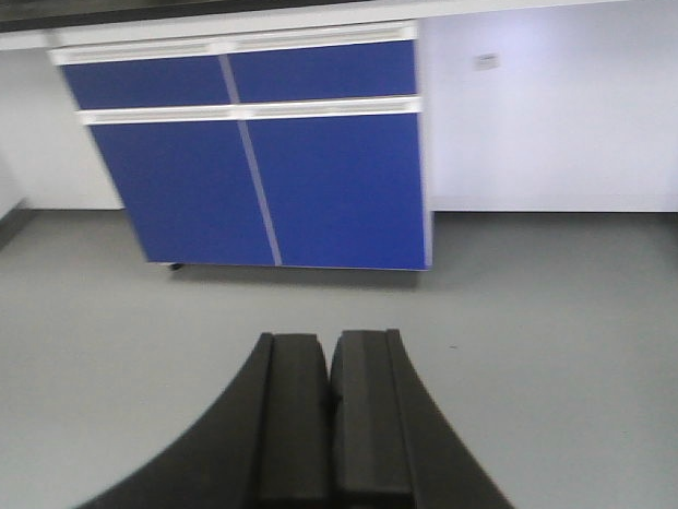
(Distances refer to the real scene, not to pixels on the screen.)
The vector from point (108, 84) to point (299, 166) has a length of 45 cm.
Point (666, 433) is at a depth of 102 cm.
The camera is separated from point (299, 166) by 121 cm.
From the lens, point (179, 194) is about 133 cm away.
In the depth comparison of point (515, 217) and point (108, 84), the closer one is point (108, 84).
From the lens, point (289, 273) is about 154 cm away.
